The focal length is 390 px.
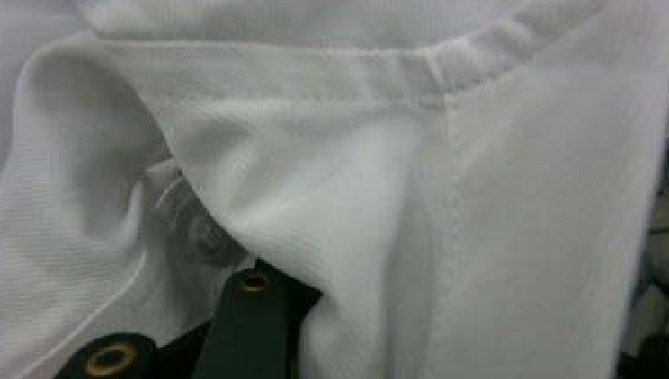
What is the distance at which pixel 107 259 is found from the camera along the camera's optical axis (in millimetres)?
95

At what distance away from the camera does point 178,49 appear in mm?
80

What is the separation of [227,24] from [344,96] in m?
0.028

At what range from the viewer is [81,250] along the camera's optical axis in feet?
0.310

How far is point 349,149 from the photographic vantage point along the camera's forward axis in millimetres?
78

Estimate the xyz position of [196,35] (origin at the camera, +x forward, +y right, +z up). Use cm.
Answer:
(8.0, -2.8, 3.2)

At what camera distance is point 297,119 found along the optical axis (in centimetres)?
7.8

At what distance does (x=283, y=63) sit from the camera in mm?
79

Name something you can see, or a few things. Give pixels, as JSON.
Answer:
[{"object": "shirt", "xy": [351, 184]}, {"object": "clear button", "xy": [207, 239]}]

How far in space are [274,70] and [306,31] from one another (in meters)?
0.010

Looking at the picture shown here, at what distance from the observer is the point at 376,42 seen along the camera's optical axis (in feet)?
0.260

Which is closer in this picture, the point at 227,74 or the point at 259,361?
the point at 259,361

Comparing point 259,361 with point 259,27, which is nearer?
point 259,361

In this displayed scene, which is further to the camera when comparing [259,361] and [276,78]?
[276,78]

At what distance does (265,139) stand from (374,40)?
0.030 meters

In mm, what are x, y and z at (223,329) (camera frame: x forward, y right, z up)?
(62, -18, -22)

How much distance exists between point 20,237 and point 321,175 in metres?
0.078

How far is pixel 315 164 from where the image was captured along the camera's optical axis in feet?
0.257
